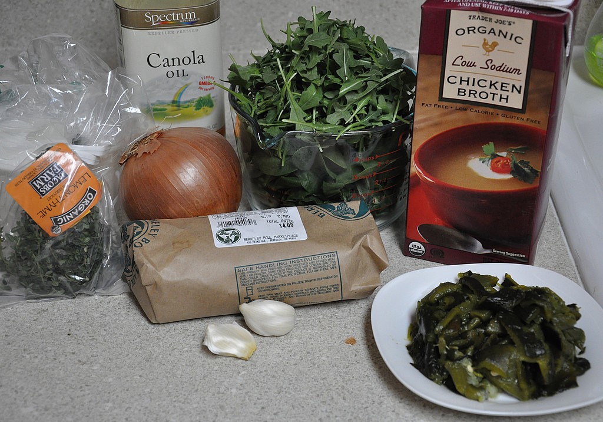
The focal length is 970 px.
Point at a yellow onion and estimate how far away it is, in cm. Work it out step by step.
Pixel: (179, 175)
Edge pixels: (119, 181), (240, 169)
Size in the image = √((240 − 119)² + (181 − 169)²) = 122 px
True size ≈ 9.1 cm
Depth = focal length × true size ÷ size in the image = 970 × 9.1 ÷ 122 = 72.4 cm
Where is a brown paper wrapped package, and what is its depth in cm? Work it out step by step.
Pixel: (251, 270)
Edge pixels: (125, 273), (385, 253)
Size in the image = √((385 − 125)² + (273 − 253)²) = 261 px
True size ≈ 18.2 cm
Depth = focal length × true size ÷ size in the image = 970 × 18.2 ÷ 261 = 67.6 cm
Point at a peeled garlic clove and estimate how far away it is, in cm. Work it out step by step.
Pixel: (268, 317)
Edge pixels: (239, 309), (294, 321)
Size in the image = √((294 − 239)² + (321 − 309)²) = 56 px
True size ≈ 3.9 cm
Depth = focal length × true size ÷ size in the image = 970 × 3.9 ÷ 56 = 67.6 cm
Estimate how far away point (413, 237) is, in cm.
74.2
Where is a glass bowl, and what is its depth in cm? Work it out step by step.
Pixel: (326, 166)
Edge pixels: (239, 157), (407, 173)
Size in the image = √((407 − 239)² + (173 − 157)²) = 169 px
True size ≈ 12.6 cm
Depth = focal length × true size ÷ size in the image = 970 × 12.6 ÷ 169 = 72.3 cm
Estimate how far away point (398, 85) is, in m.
0.723
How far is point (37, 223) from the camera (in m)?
0.663
